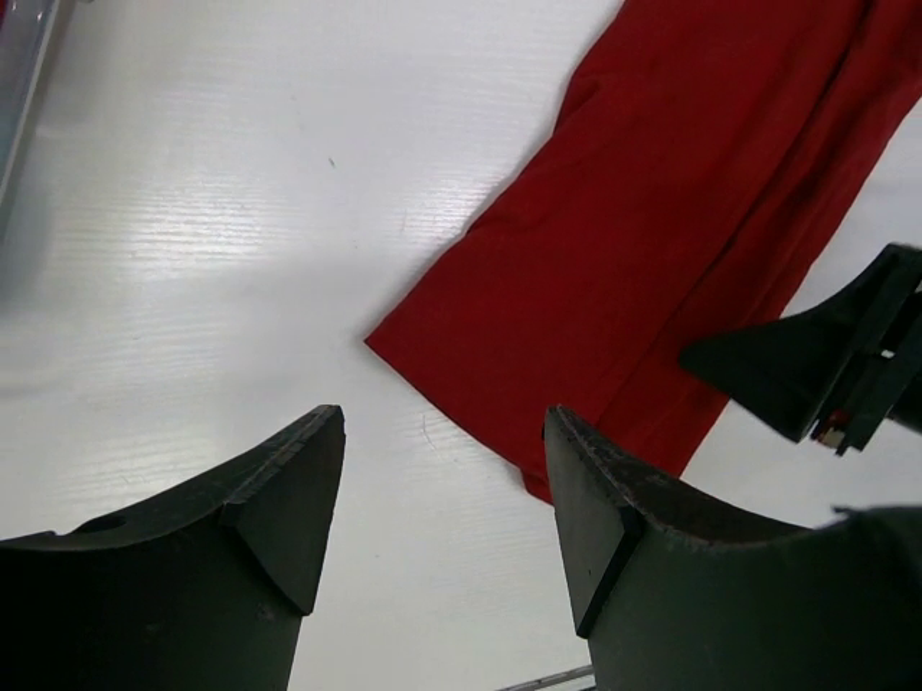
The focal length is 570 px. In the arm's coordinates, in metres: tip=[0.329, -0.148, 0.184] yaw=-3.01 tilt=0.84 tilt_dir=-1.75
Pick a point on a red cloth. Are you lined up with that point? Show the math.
Red cloth: at (722, 133)
Where the gripper would land if lowered vertically: (357, 352)
Offset right in the picture: about 0.232 m
Offset up in the picture: about 0.133 m
Picture right, in the arm's axes = (cos(yaw), sin(yaw)) = (cos(-3.01), sin(-3.01)) = (-0.991, -0.131)
Picture up, in the arm's axes = (-sin(yaw), cos(yaw)) = (0.131, -0.991)
Move = offset right * picture right + offset up * picture up = 0.232 * (-0.991, -0.131) + 0.133 * (0.131, -0.991) = (-0.212, -0.162) m
Goal = tip + move = (0.329, -0.148) + (-0.212, -0.162) = (0.117, -0.310) m
Distance to move = sqrt((-0.212)^2 + (-0.162)^2) = 0.267 m
Lined up (within 0.02 m)? 0.267 >= 0.02, so no
